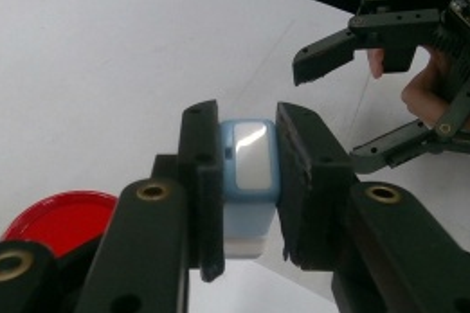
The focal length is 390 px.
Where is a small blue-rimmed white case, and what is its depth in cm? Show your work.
Location: (249, 148)
Edge pixels: (250, 119), (252, 238)
Apparent size = √((252 - 250)² + (238 - 119)²) = 119 px
Actual size ≈ 3.6 cm
Depth = focal length · actual size / apparent size = 390 · 3.6 / 119 = 11.8 cm
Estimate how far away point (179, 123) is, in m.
0.291
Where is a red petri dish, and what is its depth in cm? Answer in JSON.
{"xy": [67, 218], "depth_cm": 20.9}
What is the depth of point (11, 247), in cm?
6.4
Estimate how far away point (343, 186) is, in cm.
8.7
